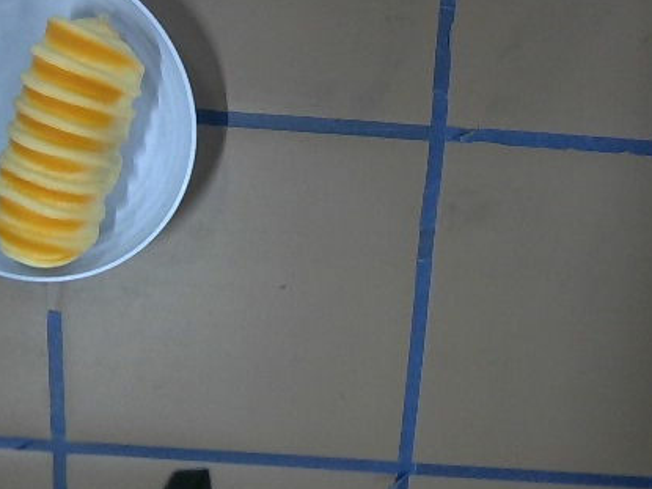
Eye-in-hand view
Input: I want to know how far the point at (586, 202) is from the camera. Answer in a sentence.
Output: The point at (586, 202) is at a depth of 46.7 cm.
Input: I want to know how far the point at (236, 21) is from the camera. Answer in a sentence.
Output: The point at (236, 21) is at a depth of 45.1 cm.
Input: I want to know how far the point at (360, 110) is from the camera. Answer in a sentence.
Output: The point at (360, 110) is at a depth of 46.1 cm.
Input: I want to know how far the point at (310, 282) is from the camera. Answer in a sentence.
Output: The point at (310, 282) is at a depth of 49.4 cm.
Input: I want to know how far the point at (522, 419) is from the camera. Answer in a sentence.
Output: The point at (522, 419) is at a depth of 51.2 cm.
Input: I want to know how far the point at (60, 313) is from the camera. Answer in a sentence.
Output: The point at (60, 313) is at a depth of 51.1 cm.
